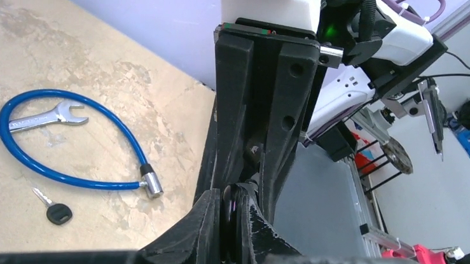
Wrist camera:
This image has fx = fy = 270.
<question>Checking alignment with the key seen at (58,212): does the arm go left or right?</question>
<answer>left</answer>
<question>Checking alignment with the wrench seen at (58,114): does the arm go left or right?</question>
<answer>left</answer>
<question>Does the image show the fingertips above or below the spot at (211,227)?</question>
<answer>above</answer>
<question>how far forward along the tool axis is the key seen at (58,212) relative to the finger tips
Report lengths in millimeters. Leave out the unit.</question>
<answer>105</answer>
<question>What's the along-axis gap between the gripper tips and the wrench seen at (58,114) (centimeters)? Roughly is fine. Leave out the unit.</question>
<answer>26</answer>
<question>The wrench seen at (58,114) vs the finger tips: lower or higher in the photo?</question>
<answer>higher</answer>
